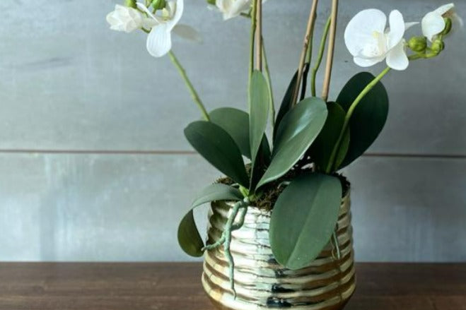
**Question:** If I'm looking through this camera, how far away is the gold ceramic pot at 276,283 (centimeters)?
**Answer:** The camera sees the gold ceramic pot at 276,283 at a depth of 96.4 centimetres.

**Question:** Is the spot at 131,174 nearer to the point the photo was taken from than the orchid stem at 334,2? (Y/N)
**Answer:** N

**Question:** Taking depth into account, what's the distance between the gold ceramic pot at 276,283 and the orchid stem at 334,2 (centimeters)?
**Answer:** A string stretched from the gold ceramic pot at 276,283 to the orchid stem at 334,2 would measure 28.0 centimetres.

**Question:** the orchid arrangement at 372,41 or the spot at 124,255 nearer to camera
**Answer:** Between the spot at 124,255 and the orchid arrangement at 372,41, the nearer to the camera turns out to be the orchid arrangement at 372,41.

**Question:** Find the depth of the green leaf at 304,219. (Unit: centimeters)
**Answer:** The green leaf at 304,219 sits 93.0 centimetres from the camera.

